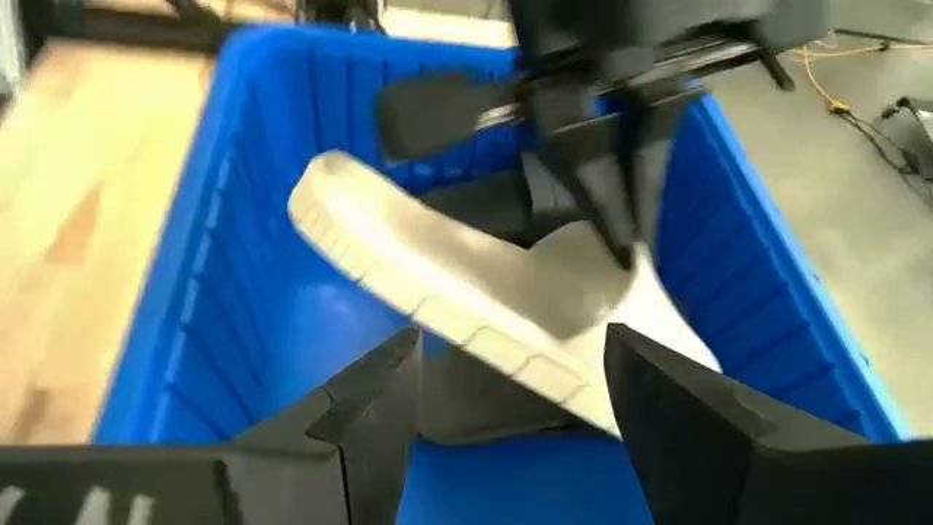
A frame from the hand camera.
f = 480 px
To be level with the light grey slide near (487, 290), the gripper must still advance 13.2 cm.
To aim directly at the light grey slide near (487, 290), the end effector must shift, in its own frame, down.
